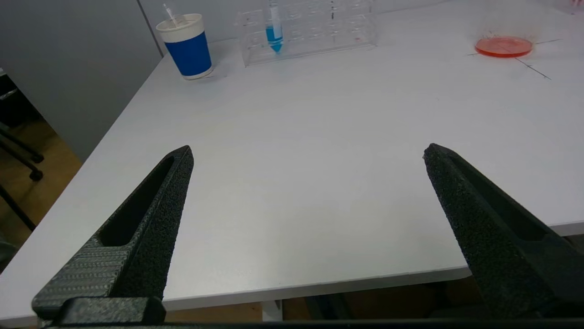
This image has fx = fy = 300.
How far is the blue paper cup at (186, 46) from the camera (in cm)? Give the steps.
Physical span ≈ 8.9 cm
Edges: (180, 25), (196, 78)
Span in the image = sqrt((196 - 180)^2 + (78 - 25)^2) = 55 px
Distance = focal length * physical span / span in the image = 300 * 8.9 / 55 = 48.5 cm
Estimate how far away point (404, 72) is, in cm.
42.5
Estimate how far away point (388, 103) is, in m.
0.374
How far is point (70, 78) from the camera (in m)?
0.797
